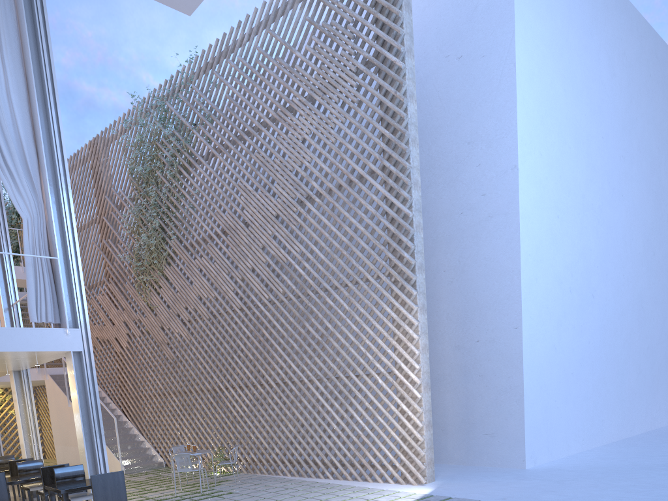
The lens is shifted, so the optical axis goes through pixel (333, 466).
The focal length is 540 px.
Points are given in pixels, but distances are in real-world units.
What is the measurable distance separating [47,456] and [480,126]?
8.14 metres

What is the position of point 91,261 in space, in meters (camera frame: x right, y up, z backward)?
(-3.28, 2.77, -7.26)

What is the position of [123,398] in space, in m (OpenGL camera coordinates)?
(-2.86, 0.92, -7.29)

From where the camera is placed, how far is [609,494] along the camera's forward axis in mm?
3494

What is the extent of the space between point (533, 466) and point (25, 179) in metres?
4.57

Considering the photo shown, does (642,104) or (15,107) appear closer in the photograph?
(15,107)

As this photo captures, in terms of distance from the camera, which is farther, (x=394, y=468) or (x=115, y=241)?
(x=115, y=241)

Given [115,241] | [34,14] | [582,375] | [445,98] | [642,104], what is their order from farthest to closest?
[115,241], [642,104], [582,375], [445,98], [34,14]

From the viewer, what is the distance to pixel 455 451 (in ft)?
17.1

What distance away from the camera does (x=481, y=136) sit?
453 centimetres

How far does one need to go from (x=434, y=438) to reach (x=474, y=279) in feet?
5.00

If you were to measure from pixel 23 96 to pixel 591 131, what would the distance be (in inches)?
194

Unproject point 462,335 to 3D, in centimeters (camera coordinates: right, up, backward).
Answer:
(118, 121, -495)

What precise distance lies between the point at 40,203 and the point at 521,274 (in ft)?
12.3

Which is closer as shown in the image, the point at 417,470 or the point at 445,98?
the point at 417,470

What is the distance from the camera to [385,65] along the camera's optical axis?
3.98m

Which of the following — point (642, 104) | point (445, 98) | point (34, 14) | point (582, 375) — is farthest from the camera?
point (642, 104)

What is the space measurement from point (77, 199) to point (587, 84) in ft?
20.5

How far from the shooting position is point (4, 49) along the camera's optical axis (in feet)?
12.1

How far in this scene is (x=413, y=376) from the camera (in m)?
4.16

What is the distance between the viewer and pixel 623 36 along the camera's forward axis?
5.60 metres

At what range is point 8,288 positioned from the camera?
208 inches

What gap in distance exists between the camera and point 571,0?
15.7 ft
